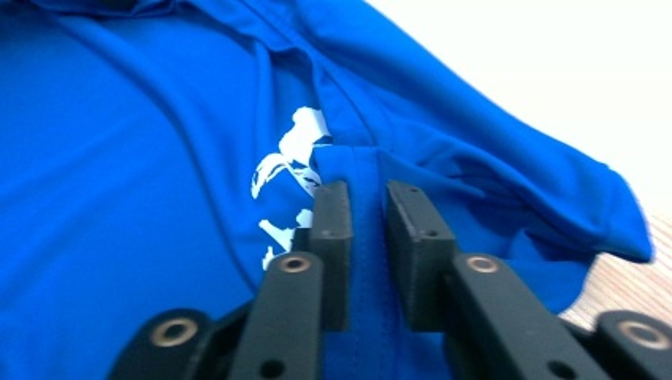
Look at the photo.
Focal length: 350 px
> what is distance of the spot at 26,59 to the camera
Give it in inches. Reply in plain English.
I'd estimate 6.4in.
> How far from the camera would you say the spot at 606,181 is? Give it in inches. Reply in plain English.
Roughly 3.8in from the viewpoint.
> The spot at 351,105 — depth? Give it in inches. Reply in plain English.
Close to 5.2in.
> The spot at 487,51 nearer to the lens than the spot at 444,285?
Nope.
